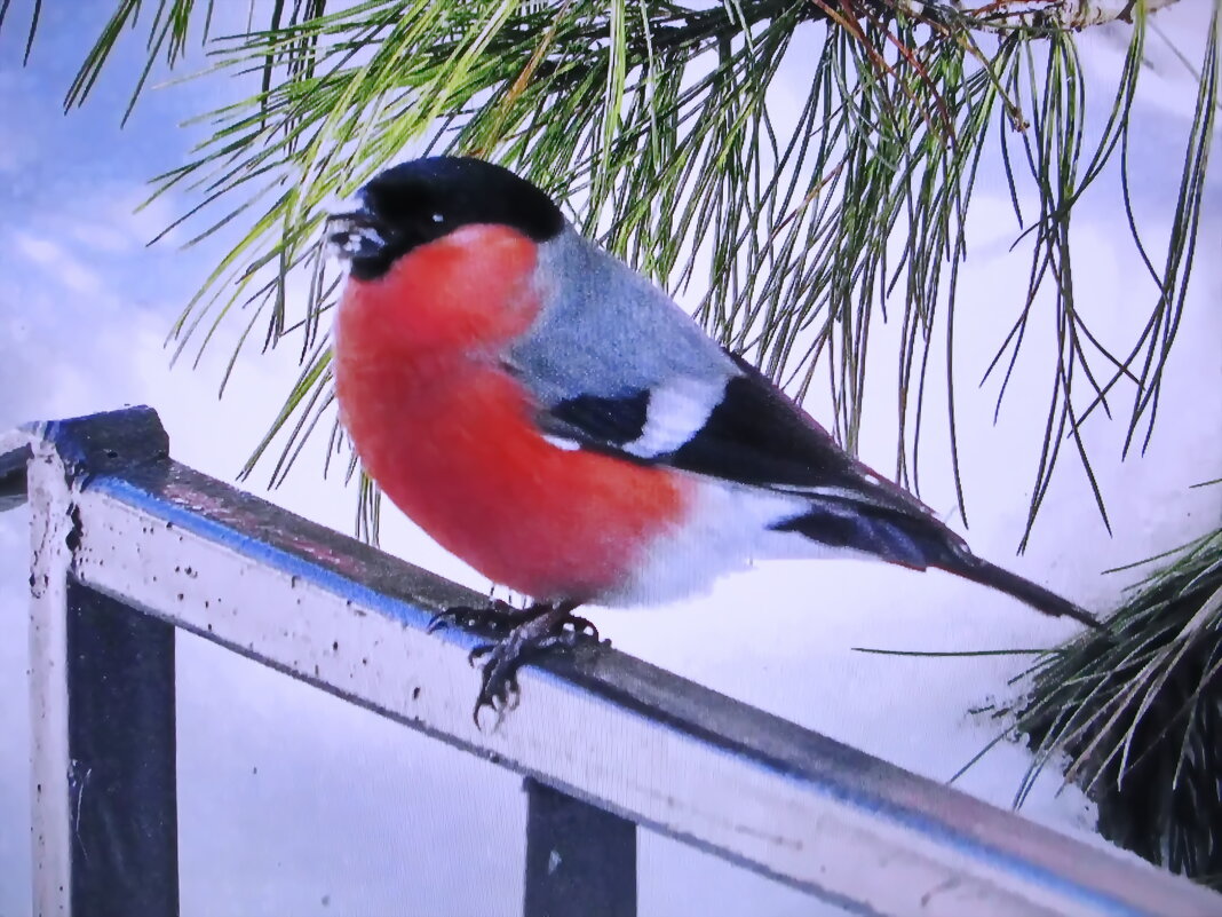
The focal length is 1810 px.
[INFO] the bird near x=581, y=419 measured length (centimeters): 15.5
[INFO] the bird near x=581, y=419 distance from viewpoint (centimeters): 32.3
[INFO] width (the bird near x=581, y=419) (centimeters): 8.3
